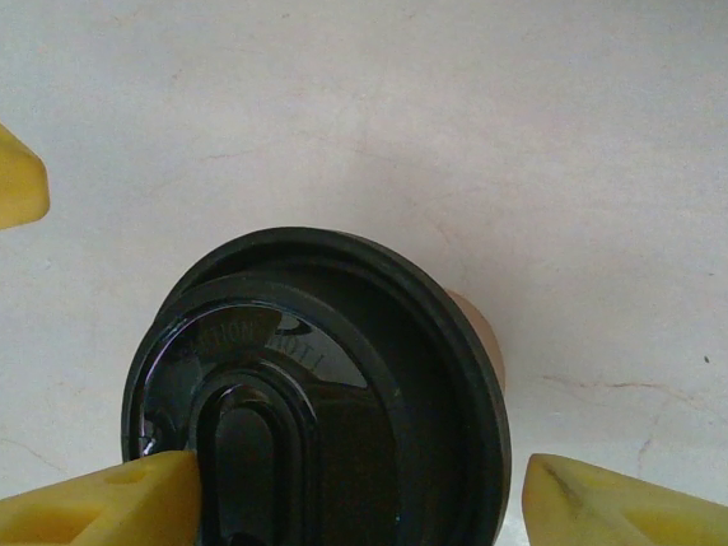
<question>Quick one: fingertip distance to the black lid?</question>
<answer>The gap is 0.8 inches.</answer>
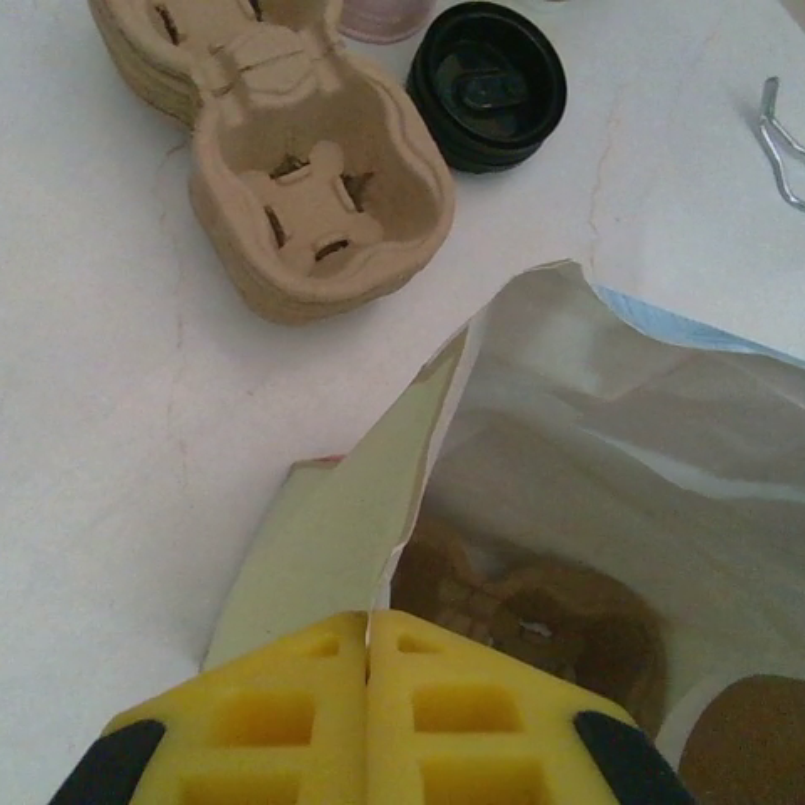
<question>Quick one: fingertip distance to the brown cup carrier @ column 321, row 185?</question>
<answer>The gap is 10.9 inches.</answer>
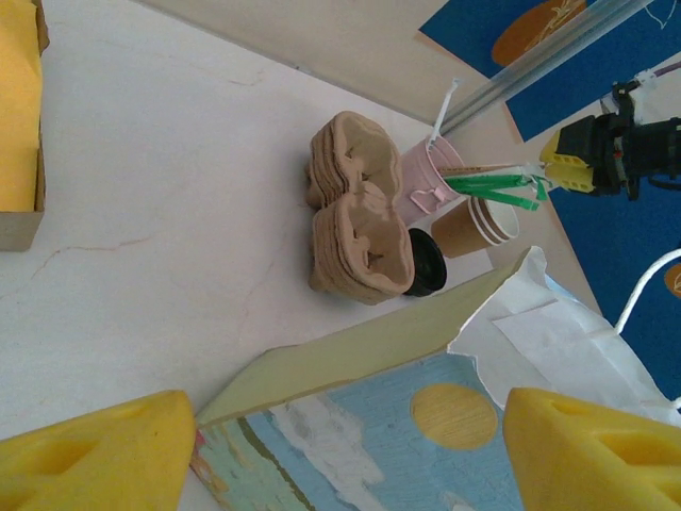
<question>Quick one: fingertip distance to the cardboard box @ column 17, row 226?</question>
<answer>The gap is 10.4 inches.</answer>
